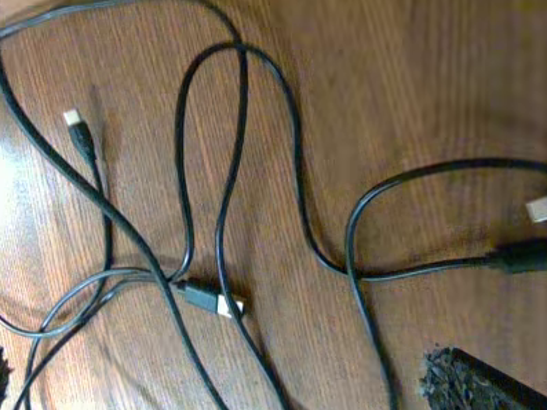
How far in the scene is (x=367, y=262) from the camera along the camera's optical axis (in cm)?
19.4

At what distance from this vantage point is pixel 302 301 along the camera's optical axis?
205mm

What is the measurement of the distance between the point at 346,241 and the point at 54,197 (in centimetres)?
16.6

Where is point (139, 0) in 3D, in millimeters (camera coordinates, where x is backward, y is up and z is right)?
(-220, 103, -67)

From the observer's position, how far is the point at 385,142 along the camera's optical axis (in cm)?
18.9

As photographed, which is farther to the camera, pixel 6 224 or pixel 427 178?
pixel 6 224

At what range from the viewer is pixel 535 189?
17.3 centimetres

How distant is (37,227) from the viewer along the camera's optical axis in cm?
25.2

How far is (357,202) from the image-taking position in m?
0.193

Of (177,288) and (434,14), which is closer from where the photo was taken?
(434,14)

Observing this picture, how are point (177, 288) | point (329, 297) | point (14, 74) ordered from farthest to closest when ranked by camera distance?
point (14, 74), point (177, 288), point (329, 297)

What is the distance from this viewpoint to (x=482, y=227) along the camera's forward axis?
0.179 metres

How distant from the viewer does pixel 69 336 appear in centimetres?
25.1

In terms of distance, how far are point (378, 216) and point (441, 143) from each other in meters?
0.037

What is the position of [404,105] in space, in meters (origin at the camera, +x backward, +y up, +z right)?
(-0.185, 0.040, 0.052)

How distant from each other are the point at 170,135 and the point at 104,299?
0.324 ft

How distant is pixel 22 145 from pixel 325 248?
0.187m

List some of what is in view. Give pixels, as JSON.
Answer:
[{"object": "cables", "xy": [190, 237]}]
